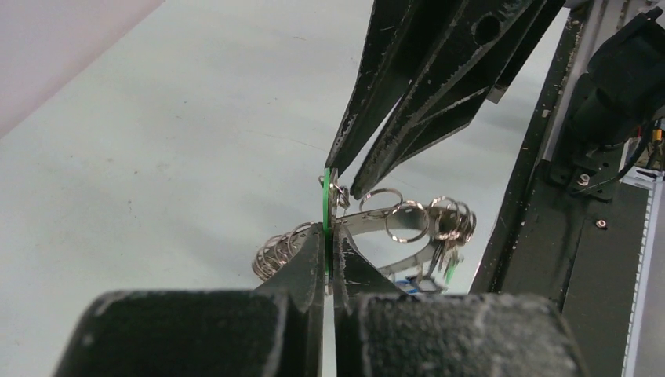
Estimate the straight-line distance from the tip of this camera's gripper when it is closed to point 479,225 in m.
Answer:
0.304

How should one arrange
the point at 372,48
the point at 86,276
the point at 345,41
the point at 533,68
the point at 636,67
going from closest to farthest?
1. the point at 372,48
2. the point at 636,67
3. the point at 86,276
4. the point at 533,68
5. the point at 345,41

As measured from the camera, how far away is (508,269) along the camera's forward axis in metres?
0.368

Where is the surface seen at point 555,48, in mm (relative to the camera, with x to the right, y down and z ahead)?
(345, -219, 522)

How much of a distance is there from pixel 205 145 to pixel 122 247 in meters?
0.170

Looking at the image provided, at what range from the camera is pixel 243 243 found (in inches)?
16.13

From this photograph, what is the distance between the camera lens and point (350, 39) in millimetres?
568

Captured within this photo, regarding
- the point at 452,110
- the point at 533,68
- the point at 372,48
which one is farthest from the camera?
the point at 533,68

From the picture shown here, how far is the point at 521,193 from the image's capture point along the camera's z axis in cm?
41.7

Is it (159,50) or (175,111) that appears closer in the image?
(175,111)

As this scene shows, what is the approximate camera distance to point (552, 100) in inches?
18.91

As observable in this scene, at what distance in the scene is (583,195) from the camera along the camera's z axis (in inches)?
15.54

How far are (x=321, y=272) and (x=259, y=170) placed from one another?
0.378 meters

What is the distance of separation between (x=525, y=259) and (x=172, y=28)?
0.679 meters

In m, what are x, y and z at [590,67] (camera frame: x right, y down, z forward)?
(0.279, -0.132, 0.364)

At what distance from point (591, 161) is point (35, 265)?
695 millimetres

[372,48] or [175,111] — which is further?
[175,111]

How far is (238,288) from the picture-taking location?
0.389 meters

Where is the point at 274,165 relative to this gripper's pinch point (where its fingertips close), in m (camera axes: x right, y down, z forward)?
(-0.081, -0.051, 0.310)

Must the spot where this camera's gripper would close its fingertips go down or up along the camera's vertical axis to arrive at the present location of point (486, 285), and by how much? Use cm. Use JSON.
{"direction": "down", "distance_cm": 8.6}

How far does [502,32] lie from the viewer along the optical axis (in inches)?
4.59

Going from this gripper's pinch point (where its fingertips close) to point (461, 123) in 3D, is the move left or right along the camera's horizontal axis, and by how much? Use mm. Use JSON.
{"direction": "right", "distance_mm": 67}

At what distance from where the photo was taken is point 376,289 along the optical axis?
0.261 ft

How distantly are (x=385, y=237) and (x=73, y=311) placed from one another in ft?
1.216

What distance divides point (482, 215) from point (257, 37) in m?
0.470

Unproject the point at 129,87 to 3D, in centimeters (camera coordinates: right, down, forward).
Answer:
(-34.0, -16.7, 55.3)

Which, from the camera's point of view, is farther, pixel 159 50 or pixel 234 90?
pixel 159 50
